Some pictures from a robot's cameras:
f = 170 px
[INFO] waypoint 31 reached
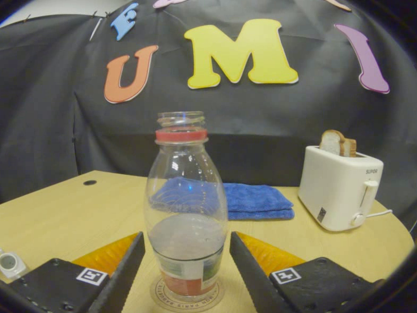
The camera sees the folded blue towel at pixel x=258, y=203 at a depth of 367 millimetres.
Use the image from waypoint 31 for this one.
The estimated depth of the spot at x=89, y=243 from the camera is 218 millimetres.
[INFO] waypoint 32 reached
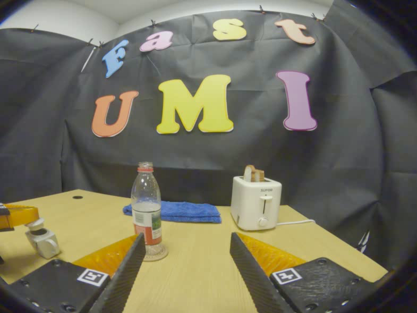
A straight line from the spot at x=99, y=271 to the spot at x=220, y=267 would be 287 millimetres long.
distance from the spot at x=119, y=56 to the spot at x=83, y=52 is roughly 601 millimetres
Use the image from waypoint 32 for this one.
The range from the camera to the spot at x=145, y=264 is 256 millimetres.
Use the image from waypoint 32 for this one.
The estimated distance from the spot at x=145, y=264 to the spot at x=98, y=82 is 1305 millimetres.
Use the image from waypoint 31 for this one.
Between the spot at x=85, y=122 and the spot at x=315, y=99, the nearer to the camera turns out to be the spot at x=315, y=99.
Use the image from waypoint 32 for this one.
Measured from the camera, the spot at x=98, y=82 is 945 millimetres away.
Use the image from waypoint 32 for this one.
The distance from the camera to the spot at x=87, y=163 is 842 millimetres.
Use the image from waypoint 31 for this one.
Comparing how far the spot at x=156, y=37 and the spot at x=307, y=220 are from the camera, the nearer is the spot at x=307, y=220.
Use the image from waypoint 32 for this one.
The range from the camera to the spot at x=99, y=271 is 62 millimetres.
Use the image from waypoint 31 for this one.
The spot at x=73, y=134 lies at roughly 830 millimetres from the camera.
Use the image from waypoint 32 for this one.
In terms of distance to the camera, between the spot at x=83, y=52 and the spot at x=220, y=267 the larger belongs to the spot at x=83, y=52.
